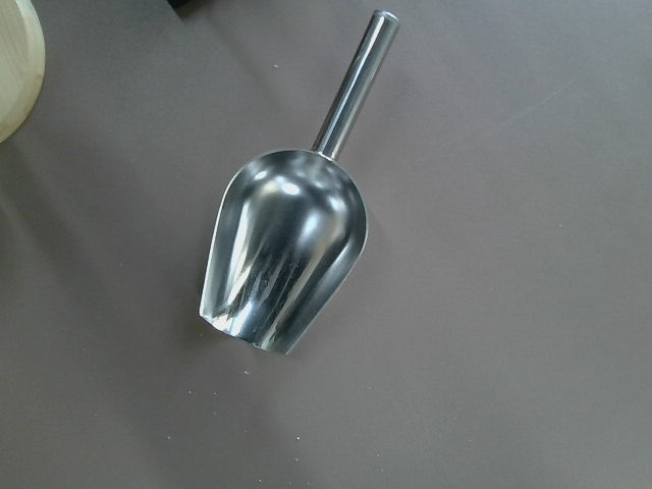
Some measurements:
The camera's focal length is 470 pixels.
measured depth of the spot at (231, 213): 12.1 inches
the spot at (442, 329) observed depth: 13.7 inches
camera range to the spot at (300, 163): 11.8 inches
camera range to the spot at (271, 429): 13.7 inches
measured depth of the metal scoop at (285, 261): 12.6 inches
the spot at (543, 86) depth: 13.5 inches
